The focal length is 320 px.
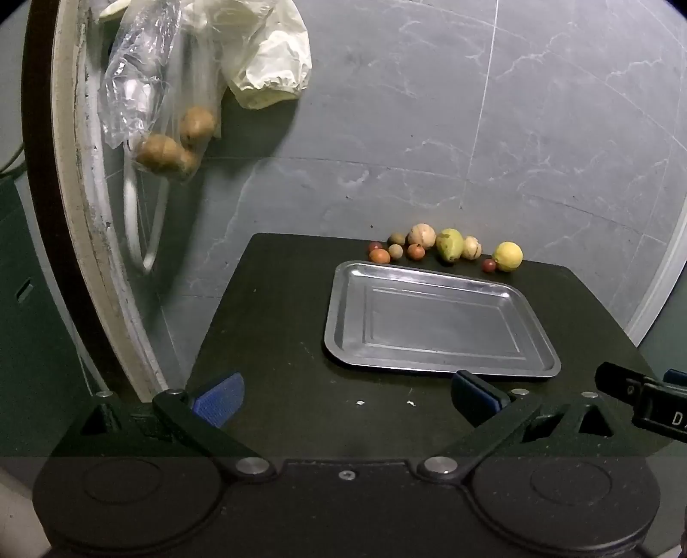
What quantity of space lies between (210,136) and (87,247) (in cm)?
31.2

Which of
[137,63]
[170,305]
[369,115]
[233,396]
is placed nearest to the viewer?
[233,396]

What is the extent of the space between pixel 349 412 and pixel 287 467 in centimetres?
26.8

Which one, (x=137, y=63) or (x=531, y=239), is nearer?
(x=137, y=63)

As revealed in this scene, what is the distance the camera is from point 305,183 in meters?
0.576

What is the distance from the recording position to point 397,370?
0.354m

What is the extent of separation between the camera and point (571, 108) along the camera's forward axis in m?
0.460

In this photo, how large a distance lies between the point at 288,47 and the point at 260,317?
38.1 cm

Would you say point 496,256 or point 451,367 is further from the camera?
point 496,256

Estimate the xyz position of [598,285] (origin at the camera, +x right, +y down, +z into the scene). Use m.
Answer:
(0.704, -0.014, 0.681)

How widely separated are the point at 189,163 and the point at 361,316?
329 millimetres

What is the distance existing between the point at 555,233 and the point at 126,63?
85.1 cm

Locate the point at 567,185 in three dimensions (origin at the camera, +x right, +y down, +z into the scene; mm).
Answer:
(493, -232, 553)

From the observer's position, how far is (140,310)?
617mm

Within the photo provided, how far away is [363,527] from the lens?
0.041 m

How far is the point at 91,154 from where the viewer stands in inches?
14.20

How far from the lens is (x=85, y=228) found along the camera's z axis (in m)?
0.418

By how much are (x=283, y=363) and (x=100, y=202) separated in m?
0.437

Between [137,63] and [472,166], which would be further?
[472,166]

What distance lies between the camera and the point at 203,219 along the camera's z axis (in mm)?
604

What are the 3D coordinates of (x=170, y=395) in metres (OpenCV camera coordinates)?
(-0.057, 0.034, 0.089)

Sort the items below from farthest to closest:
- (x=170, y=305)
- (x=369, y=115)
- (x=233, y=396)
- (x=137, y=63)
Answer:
(x=170, y=305) → (x=369, y=115) → (x=137, y=63) → (x=233, y=396)

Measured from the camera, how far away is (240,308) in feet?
1.372
